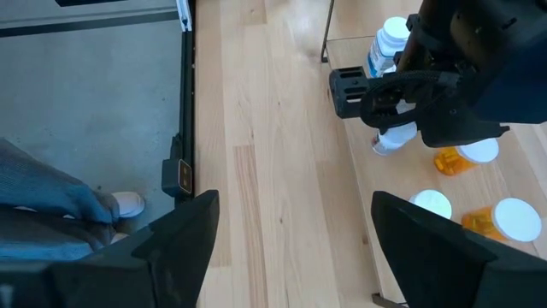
lateral gap from the fingertips to the white cap at column 515, row 217 (centimeters): 24.9 to the right
Image up/down needed from the gripper axis for the white cap at column 515, row 217: down
the white cap at column 515, row 217 ahead of fingertips along the tool axis (centimeters): 15.4
